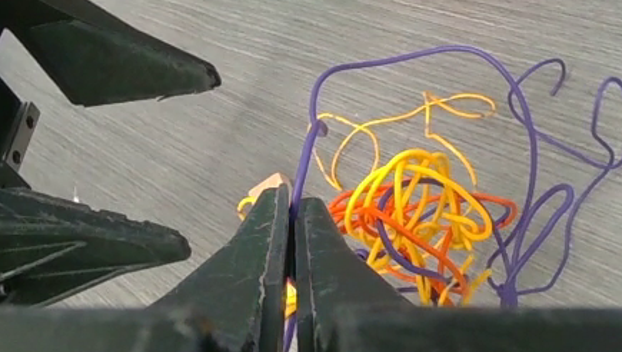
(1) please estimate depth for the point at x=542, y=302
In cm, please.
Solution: Somewhere near 30.7 centimetres.
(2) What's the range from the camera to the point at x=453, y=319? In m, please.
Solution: Close to 0.035 metres.
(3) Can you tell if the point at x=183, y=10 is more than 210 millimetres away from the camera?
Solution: Yes.
